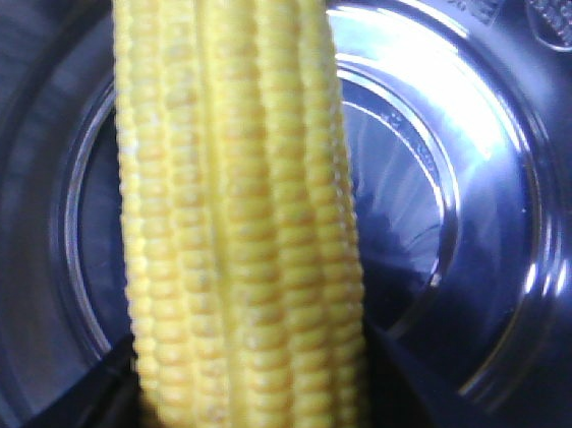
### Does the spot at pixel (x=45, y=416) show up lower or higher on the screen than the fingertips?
lower

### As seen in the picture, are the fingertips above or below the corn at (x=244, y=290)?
below

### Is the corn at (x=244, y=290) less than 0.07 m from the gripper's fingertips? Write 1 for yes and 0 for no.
1

